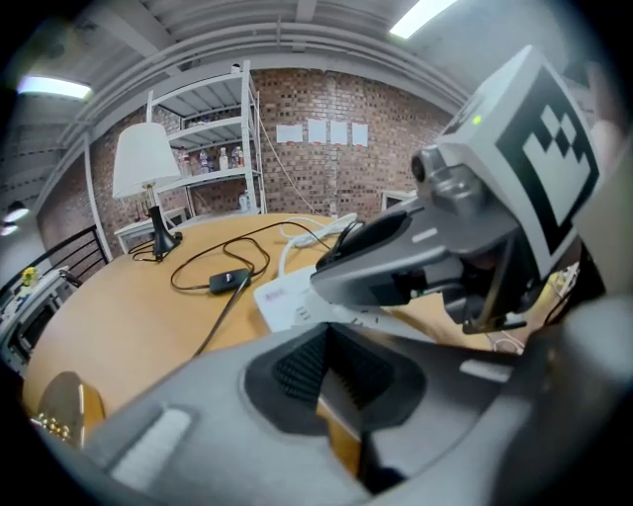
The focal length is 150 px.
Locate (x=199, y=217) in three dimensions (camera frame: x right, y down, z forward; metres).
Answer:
(-1.325, -0.363, 1.324)

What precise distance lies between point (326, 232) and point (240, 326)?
256 mm

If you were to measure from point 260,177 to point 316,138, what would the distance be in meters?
0.757

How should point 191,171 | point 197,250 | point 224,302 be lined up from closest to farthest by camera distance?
point 224,302 → point 197,250 → point 191,171

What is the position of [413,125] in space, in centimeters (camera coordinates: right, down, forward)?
(130.0, -177.9, 149.6)

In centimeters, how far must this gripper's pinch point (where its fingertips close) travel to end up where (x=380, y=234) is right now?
7.9

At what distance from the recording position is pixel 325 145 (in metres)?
1.469

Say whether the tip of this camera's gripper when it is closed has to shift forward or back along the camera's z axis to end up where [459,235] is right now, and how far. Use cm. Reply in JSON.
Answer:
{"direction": "back", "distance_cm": 6.0}

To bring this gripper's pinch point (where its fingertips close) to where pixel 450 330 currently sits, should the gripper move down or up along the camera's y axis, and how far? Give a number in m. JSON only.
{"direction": "down", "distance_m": 0.032}

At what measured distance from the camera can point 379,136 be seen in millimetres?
1518

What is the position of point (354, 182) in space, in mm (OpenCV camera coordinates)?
(415, -864, 1729)

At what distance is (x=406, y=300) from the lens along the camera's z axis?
7.2 cm

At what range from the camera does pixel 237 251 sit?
29.9 centimetres

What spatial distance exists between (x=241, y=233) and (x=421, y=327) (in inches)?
18.10

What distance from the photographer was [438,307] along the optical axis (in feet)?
0.484

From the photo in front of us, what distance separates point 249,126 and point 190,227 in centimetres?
111.7

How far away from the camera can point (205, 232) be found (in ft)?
1.416

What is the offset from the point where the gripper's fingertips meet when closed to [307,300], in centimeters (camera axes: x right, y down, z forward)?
(-2.1, -0.7, 2.4)

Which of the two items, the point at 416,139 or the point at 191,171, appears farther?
the point at 416,139

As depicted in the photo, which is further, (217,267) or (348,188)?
(348,188)

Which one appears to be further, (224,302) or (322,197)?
(322,197)

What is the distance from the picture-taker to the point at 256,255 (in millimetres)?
281

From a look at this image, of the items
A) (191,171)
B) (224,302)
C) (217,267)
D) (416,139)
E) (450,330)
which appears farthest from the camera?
(416,139)

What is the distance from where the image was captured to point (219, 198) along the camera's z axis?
1446 millimetres

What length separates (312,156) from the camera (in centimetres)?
149.5

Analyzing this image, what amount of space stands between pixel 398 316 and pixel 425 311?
0.125ft

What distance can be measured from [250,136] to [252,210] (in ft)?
2.711
